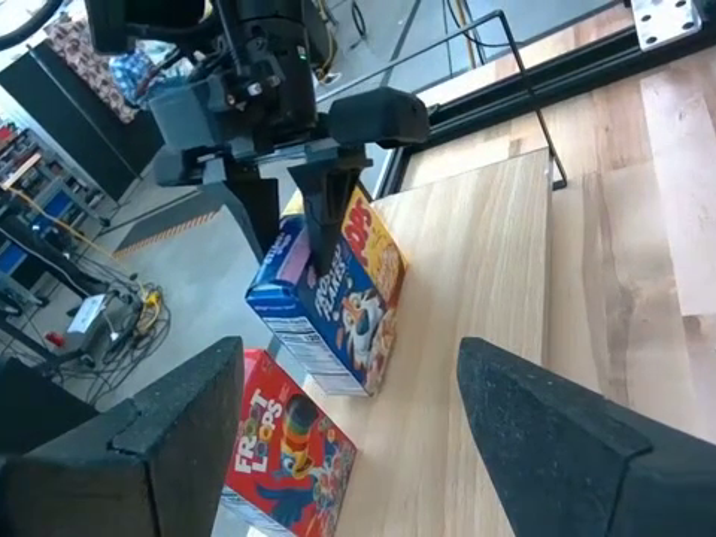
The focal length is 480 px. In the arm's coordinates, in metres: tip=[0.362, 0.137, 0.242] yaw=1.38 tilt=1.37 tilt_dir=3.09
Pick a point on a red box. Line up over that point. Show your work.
Red box: at (293, 455)
Spot straight below the gripper: below the picture
Gap right in the picture ≈ -0.114 m
Gap up in the picture ≈ 0.097 m
Picture right, in the arm's axes = (cos(yaw), sin(yaw)) = (cos(1.38), sin(1.38)) = (0.190, 0.982)
Picture up, in the arm's axes = (-sin(yaw), cos(yaw)) = (-0.982, 0.190)
Move = gap right × picture right + gap up × picture up = -0.114 × (0.190, 0.982) + 0.097 × (-0.982, 0.190) = (-0.117, -0.094) m
Goal = tip + move = (0.362, 0.137) + (-0.117, -0.094) = (0.245, 0.043) m
Length of the move = √((-0.117)² + (-0.094)²) = 0.150 m
Lined up before the move (within 0.02 m)? 0.150 ≥ 0.02, so no
